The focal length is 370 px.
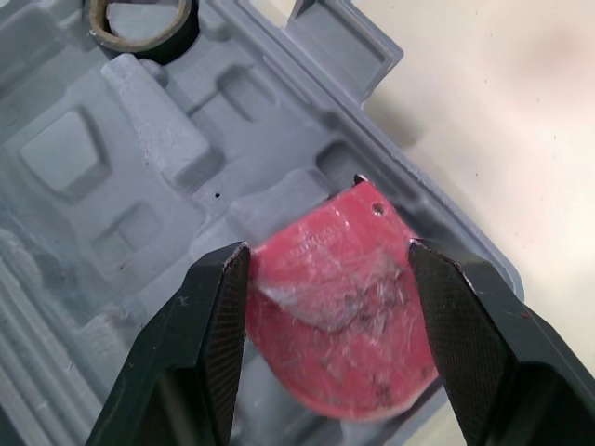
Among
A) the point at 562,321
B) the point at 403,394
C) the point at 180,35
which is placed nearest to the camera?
the point at 403,394

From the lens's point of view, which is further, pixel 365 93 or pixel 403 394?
pixel 365 93

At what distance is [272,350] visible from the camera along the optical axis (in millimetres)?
98

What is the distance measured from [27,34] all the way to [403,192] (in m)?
0.15

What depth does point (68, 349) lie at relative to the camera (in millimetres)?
111

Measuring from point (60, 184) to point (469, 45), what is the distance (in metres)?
0.16

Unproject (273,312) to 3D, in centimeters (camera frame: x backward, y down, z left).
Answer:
(-10.0, 2.4, 0.7)

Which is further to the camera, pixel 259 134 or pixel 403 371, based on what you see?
pixel 259 134

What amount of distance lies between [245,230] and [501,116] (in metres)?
0.10

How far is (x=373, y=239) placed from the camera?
106 mm

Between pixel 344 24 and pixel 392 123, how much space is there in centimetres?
3.6

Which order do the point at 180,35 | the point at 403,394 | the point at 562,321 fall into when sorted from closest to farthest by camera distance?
the point at 403,394
the point at 562,321
the point at 180,35

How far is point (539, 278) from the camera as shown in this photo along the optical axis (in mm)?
116

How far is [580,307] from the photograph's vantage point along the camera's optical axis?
11.4 centimetres

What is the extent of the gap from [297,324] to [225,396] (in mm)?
28

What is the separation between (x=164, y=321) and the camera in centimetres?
6.7

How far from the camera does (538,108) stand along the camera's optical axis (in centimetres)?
12.8

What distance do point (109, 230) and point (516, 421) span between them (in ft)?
0.42

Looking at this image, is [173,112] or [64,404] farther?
[173,112]

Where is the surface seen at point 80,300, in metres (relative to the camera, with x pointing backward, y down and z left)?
(-0.121, 0.026, 0.073)

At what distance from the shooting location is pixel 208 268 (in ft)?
0.28

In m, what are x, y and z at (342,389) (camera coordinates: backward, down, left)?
(-0.092, 0.042, -0.011)

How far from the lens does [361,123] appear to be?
0.373 feet
